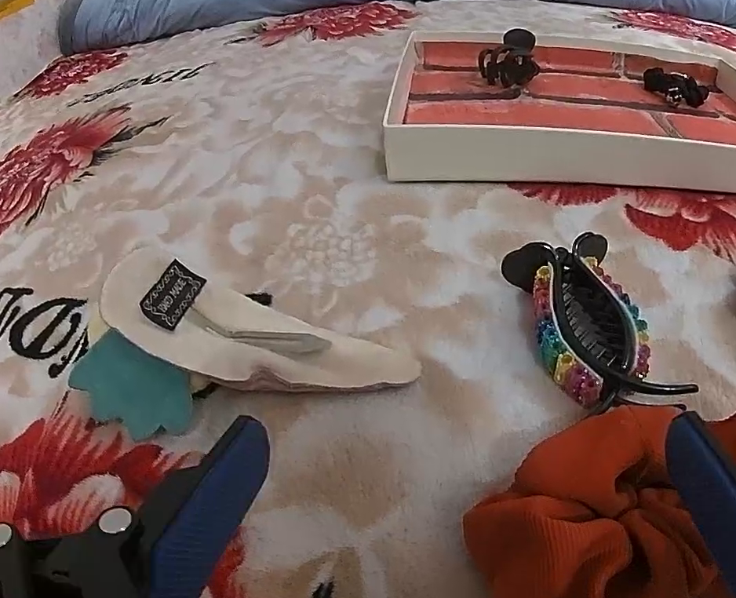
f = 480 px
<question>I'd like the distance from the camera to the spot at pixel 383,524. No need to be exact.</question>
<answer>13 cm</answer>
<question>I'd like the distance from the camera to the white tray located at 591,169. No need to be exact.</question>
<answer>25 cm</answer>
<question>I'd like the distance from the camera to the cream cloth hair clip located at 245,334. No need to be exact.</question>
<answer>18 cm</answer>
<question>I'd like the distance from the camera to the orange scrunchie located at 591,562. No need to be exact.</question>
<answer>9 cm</answer>
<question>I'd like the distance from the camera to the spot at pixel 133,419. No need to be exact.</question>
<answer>16 cm</answer>
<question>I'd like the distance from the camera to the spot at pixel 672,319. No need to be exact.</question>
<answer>18 cm</answer>
